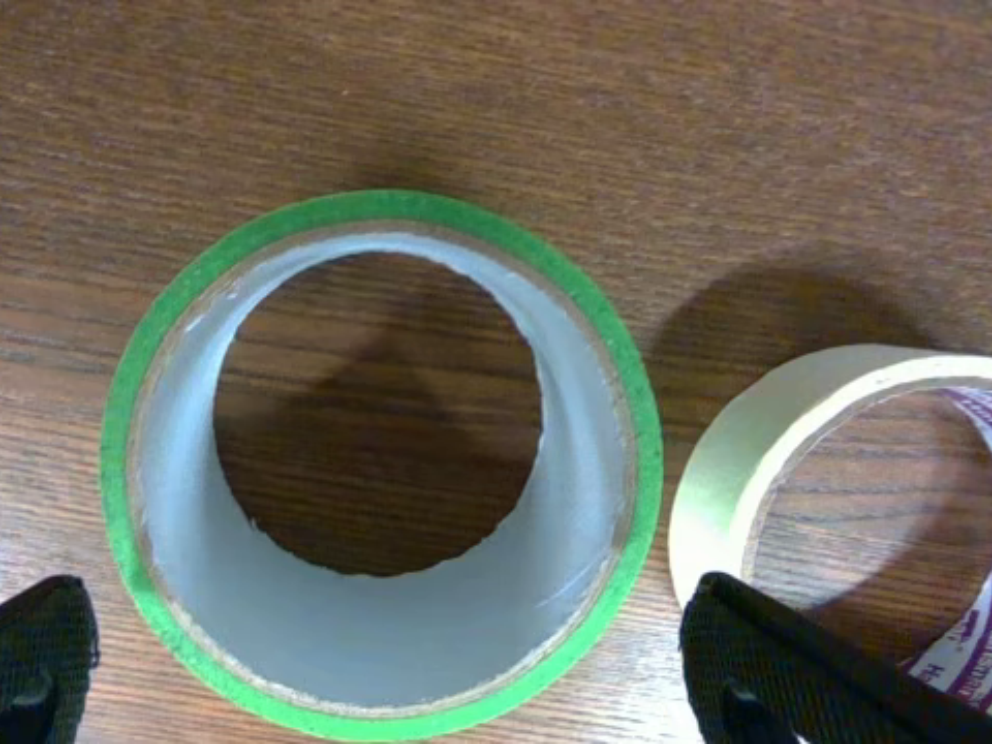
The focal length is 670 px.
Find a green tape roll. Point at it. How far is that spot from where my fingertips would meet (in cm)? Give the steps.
Where the fingertips would meet: pixel (395, 611), depth ≈ 9.5 cm
Green tape roll: pixel (360, 658), depth ≈ 12.4 cm
Ahead = object depth − fingertip depth = 12.4 − 9.5 = 2.9 cm
Right of the fingertips ≈ -0.7 cm
Down from the fingertips ≈ 1.9 cm
Distance = √(ahead² + right² + down²) = √(2.9² + (-0.7)² + 1.9²) = 3.5 cm
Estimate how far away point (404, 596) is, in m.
0.149
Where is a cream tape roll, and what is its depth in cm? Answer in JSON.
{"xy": [988, 662], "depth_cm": 15.3}
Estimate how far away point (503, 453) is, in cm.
15.7
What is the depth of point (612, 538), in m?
0.107
